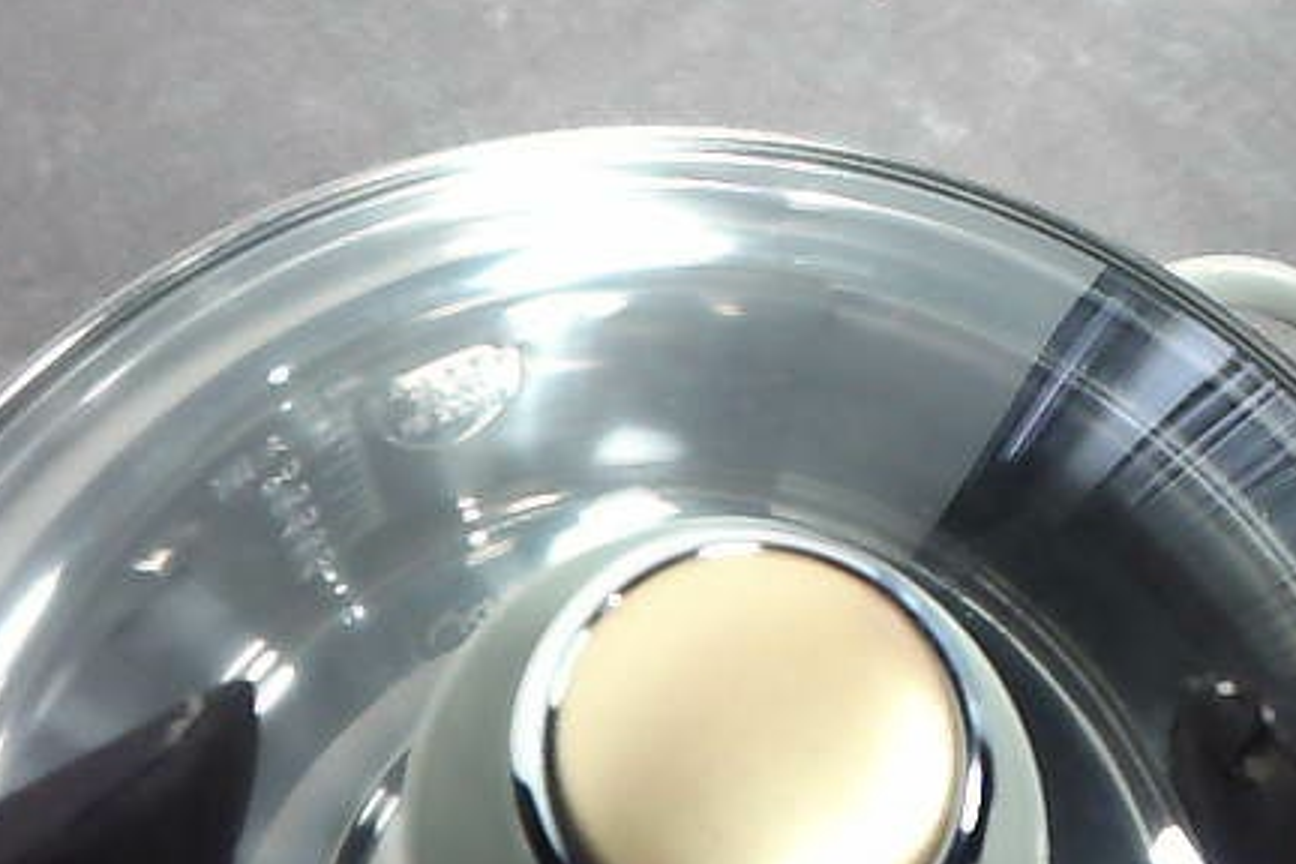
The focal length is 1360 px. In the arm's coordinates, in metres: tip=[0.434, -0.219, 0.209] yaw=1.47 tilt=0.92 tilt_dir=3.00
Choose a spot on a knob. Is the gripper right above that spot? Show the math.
Knob: pixel (757, 844)
Going straight down, the gripper lands at: (719, 721)
Offset right in the picture ~ 0.004 m
Offset up in the picture ~ -0.012 m
Picture right, in the arm's axes = (cos(yaw), sin(yaw)) = (cos(1.47), sin(1.47)) = (0.101, 0.995)
Picture up, in the arm's axes = (-sin(yaw), cos(yaw)) = (-0.995, 0.101)
Move = offset right * picture right + offset up * picture up = 0.004 * (0.101, 0.995) + (-0.012) * (-0.995, 0.101) = (0.012, 0.003) m
New position = tip + move = (0.434, -0.219) + (0.012, 0.003) = (0.446, -0.216) m
Length of the move = sqrt(0.012**2 + 0.003**2) = 0.012 m
Lined up (within 0.02 m)? 0.012 < 0.02, so yes
